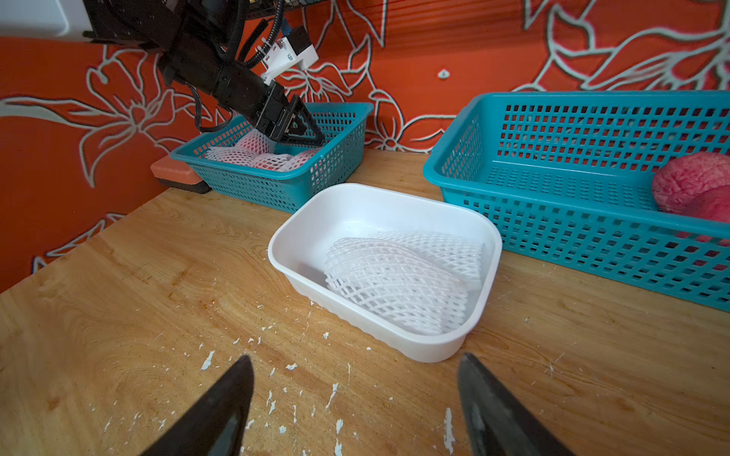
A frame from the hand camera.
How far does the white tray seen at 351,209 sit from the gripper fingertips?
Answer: Approx. 317 mm
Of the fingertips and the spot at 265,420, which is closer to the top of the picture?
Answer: The fingertips
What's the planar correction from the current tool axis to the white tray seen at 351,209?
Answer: 13 mm left; 76 mm down
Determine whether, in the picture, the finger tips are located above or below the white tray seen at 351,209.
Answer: Below
